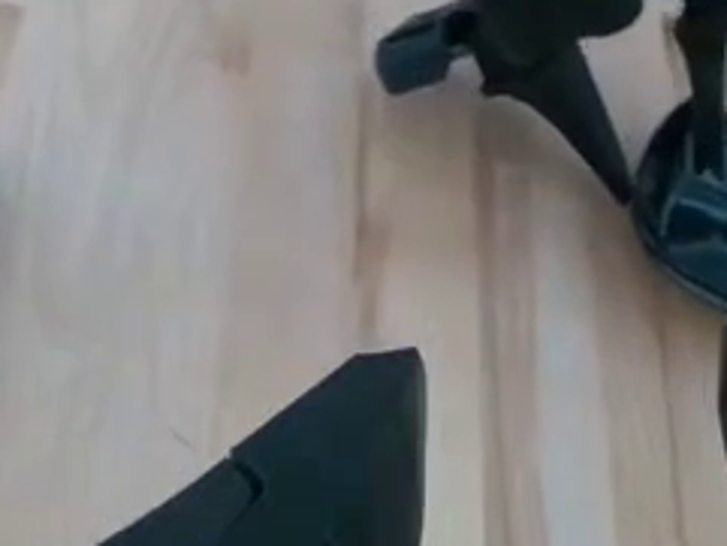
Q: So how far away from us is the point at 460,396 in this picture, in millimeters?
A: Roughly 354 mm from the viewpoint.
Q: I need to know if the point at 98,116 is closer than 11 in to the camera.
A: no
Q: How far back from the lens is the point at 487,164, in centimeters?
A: Maybe 39.8 cm.
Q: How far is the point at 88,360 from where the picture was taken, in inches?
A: 13.6 in from the camera.
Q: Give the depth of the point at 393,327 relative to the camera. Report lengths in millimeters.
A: Depth: 363 mm.
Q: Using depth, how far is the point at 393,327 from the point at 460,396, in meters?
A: Approximately 0.035 m.
